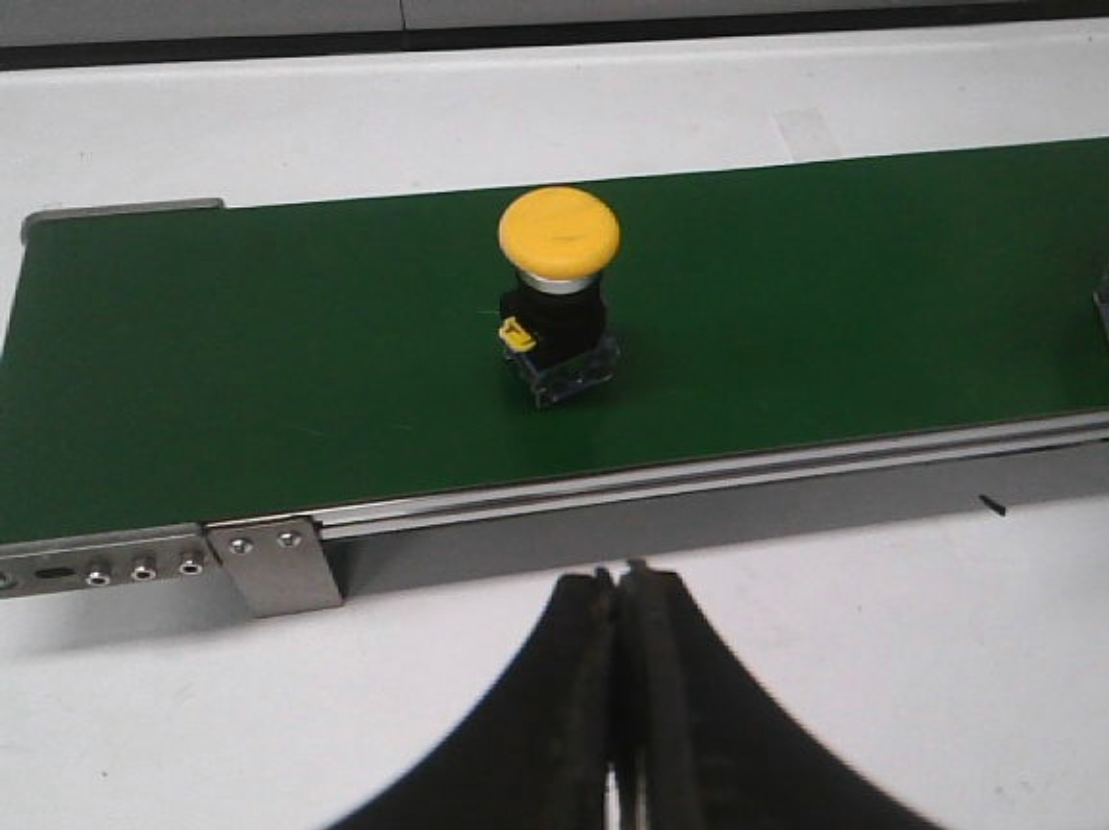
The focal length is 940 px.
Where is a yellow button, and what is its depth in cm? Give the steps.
Location: (558, 231)
Edges: (498, 233), (617, 233)
Size in pixels = 617 - 498 = 119 px
Physical size ≈ 3.8 cm
Depth = focal length * physical size / size in pixels = 940 * 3.8 / 119 = 30.0 cm
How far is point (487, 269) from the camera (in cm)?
38.4
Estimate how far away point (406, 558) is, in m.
0.38
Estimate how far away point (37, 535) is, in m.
0.30
